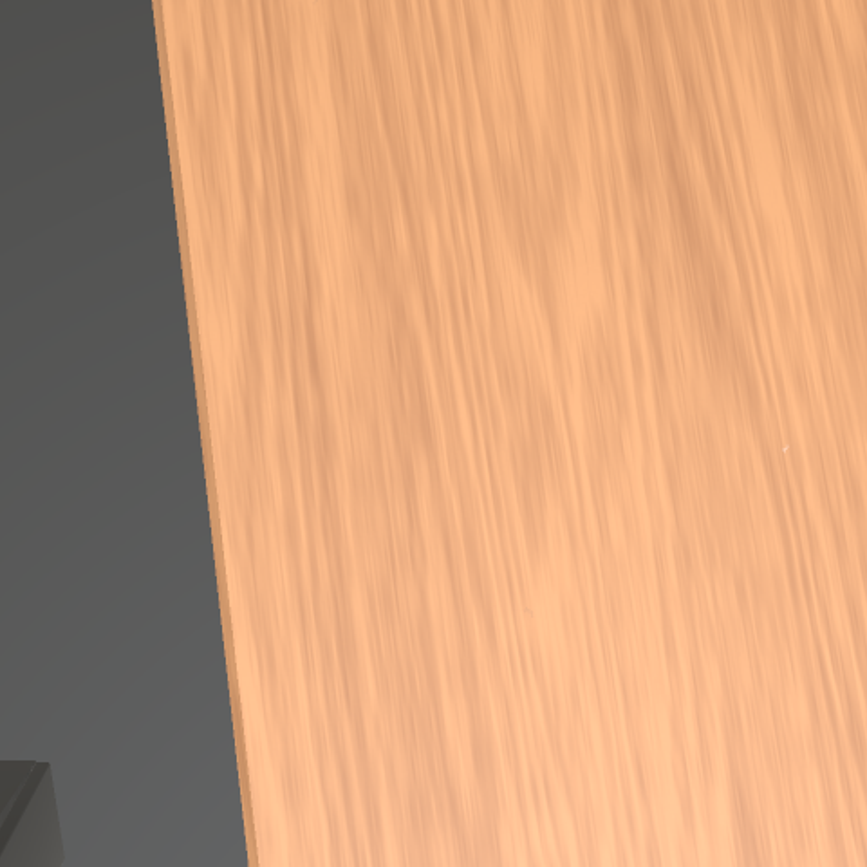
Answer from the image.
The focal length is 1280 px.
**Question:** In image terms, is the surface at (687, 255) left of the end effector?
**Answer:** No.

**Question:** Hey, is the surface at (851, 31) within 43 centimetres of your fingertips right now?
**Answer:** Yes.

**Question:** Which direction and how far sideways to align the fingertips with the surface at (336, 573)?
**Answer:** 3.0 centimetres left.

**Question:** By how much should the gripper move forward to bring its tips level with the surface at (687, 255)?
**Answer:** 13.8 centimetres.

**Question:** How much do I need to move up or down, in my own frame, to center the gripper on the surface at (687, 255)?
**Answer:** 1.2 centimetres up.

